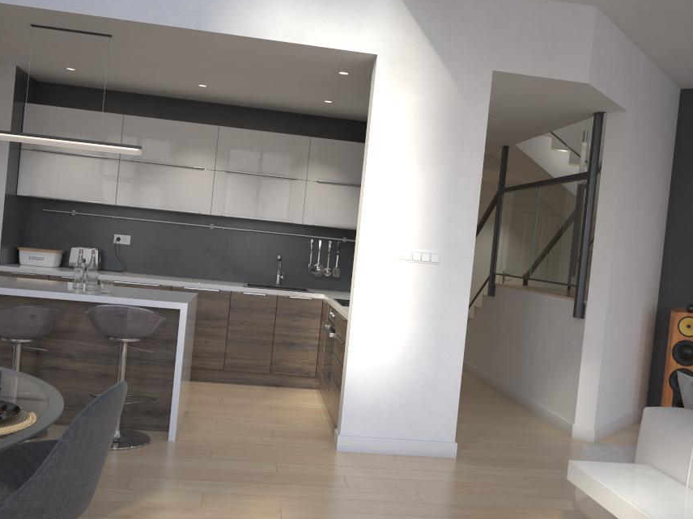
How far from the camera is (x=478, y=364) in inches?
309

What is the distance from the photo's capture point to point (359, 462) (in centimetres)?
431

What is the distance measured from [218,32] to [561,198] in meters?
3.20

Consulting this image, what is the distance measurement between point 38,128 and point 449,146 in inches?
147

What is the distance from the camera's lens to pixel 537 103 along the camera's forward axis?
17.6 ft

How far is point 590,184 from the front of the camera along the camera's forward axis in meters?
5.49

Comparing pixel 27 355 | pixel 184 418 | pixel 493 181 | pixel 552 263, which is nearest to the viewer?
pixel 27 355

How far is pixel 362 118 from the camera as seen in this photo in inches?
266

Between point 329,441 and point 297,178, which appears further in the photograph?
point 297,178

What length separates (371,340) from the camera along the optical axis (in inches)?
178

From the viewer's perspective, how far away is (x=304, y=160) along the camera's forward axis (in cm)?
651

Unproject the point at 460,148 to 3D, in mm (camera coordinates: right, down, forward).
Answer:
(724, -708, 4565)

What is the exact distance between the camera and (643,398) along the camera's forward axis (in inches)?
252

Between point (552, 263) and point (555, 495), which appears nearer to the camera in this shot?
point (555, 495)

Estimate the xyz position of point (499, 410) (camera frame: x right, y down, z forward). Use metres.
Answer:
(1.33, 1.31, 6.22)

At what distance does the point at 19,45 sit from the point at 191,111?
175cm

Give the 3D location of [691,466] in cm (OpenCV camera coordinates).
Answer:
(132, 79, 273)

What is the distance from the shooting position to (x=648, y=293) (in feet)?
20.5

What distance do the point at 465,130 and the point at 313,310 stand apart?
238 centimetres

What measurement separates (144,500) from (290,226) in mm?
3749

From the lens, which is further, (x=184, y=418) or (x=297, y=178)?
(x=297, y=178)

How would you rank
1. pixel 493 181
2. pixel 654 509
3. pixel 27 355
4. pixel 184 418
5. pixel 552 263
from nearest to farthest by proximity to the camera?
1. pixel 654 509
2. pixel 27 355
3. pixel 184 418
4. pixel 552 263
5. pixel 493 181

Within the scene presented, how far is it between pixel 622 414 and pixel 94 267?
432cm
